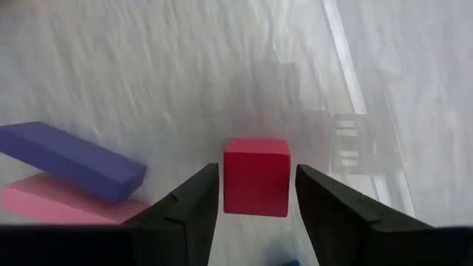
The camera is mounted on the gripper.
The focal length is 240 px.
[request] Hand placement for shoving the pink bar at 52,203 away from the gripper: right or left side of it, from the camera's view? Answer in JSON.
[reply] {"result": "right"}
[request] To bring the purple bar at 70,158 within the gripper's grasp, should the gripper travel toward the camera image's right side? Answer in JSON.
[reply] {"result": "no"}
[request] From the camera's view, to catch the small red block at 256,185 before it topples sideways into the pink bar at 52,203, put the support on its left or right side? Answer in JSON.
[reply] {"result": "left"}
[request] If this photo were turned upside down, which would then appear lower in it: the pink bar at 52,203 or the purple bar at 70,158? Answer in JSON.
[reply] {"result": "the purple bar"}
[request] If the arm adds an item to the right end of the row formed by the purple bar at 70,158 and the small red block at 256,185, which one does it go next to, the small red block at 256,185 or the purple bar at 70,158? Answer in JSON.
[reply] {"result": "the small red block"}
